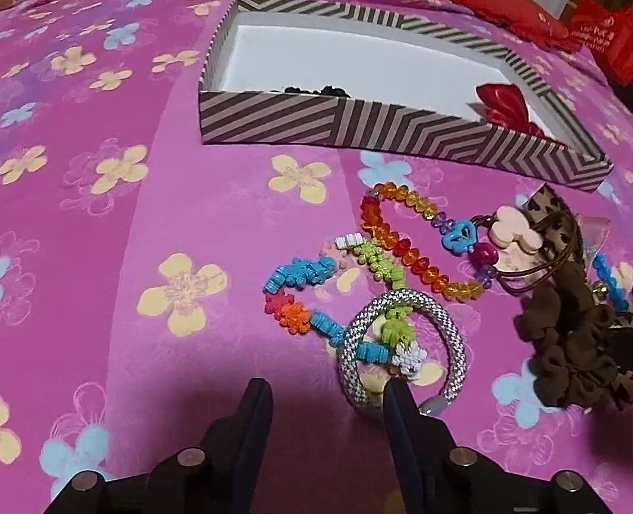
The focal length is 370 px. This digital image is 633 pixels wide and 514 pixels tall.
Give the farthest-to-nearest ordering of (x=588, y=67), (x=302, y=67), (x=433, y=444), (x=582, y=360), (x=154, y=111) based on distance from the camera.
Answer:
(x=588, y=67)
(x=302, y=67)
(x=154, y=111)
(x=582, y=360)
(x=433, y=444)

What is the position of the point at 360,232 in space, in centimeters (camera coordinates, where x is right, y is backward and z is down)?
(2.2, -18.4, -1.2)

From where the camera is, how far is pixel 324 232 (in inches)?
7.12

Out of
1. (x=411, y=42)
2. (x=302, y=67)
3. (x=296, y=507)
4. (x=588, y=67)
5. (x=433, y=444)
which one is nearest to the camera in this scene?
(x=433, y=444)

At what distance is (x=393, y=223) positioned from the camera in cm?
19.2

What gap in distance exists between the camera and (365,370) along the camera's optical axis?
0.143 meters

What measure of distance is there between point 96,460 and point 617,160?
554 millimetres

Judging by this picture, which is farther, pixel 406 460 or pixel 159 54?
pixel 159 54

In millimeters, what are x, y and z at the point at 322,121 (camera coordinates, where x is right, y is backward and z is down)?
(3, -202, -79)

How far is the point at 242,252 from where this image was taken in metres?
0.167

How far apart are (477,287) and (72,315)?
19.2 centimetres

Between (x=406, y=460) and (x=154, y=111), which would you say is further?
(x=154, y=111)

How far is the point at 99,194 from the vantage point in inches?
6.97

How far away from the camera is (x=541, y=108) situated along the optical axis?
0.317 meters

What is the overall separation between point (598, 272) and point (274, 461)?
0.781ft

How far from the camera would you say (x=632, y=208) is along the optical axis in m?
0.271

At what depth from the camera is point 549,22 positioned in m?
0.570

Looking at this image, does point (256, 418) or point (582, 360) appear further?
point (582, 360)

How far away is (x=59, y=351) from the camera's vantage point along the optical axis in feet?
0.412

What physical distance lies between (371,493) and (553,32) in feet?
2.995

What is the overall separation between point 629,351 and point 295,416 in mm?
150

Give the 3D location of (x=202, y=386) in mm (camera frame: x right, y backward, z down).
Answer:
(-45, -129, 49)

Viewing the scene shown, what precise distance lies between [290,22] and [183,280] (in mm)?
319
